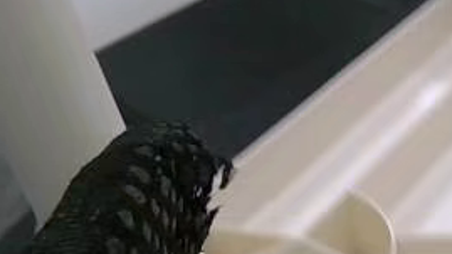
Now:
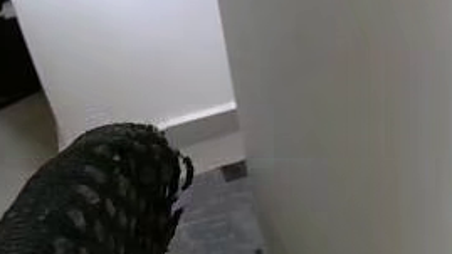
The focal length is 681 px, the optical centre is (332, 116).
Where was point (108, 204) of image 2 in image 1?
on the gripper
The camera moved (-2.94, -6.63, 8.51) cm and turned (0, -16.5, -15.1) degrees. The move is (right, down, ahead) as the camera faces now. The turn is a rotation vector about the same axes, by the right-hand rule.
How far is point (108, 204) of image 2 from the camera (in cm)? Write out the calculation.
Match in image 1: it moves with the camera, so can't triangulate
Estimated depth ~ 7.9 cm
